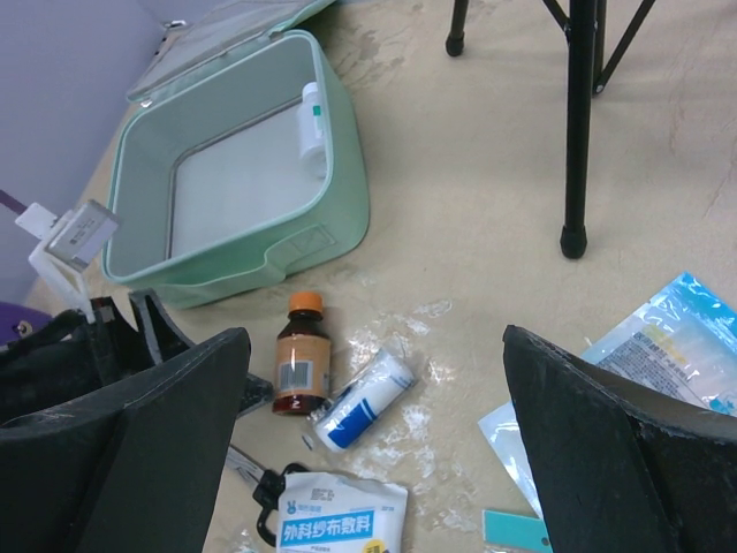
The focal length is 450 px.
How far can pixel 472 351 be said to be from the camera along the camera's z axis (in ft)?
1.133

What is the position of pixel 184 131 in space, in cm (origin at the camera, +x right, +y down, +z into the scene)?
(-22.7, -17.9, 53.0)

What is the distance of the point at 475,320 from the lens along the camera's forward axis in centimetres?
35.3

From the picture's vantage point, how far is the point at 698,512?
0.061 metres

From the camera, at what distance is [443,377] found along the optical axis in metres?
0.347

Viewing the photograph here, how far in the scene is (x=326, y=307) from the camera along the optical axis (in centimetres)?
41.1

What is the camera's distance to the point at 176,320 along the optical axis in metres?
0.477

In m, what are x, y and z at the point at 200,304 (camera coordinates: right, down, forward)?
(-0.184, 0.022, 0.471)

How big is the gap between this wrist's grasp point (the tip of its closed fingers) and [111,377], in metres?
0.198

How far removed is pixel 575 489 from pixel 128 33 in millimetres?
901

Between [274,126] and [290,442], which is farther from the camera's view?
[274,126]

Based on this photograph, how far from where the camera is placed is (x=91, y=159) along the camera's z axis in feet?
2.322

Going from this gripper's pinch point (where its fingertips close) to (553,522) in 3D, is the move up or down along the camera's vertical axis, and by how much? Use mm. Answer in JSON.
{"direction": "down", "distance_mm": 39}

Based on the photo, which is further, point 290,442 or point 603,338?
point 290,442

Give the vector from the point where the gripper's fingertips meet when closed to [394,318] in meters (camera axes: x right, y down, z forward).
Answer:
(0.015, 0.011, 0.231)

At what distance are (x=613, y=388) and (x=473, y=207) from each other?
1.028 feet

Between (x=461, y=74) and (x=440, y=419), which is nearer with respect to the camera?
(x=440, y=419)

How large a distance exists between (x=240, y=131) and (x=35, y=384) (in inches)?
14.73

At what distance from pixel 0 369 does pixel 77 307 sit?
0.049 meters

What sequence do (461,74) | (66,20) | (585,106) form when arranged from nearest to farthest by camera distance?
(585,106), (461,74), (66,20)

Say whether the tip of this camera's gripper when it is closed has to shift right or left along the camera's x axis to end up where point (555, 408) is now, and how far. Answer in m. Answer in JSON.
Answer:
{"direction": "right", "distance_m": 0.043}

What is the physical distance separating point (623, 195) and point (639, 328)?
0.352ft

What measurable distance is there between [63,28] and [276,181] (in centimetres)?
46.5

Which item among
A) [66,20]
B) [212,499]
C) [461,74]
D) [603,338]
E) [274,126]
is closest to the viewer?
[212,499]

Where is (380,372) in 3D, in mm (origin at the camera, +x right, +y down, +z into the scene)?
(2, 65, 335)

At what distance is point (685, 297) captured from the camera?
0.295 m

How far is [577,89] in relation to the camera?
24.4 centimetres
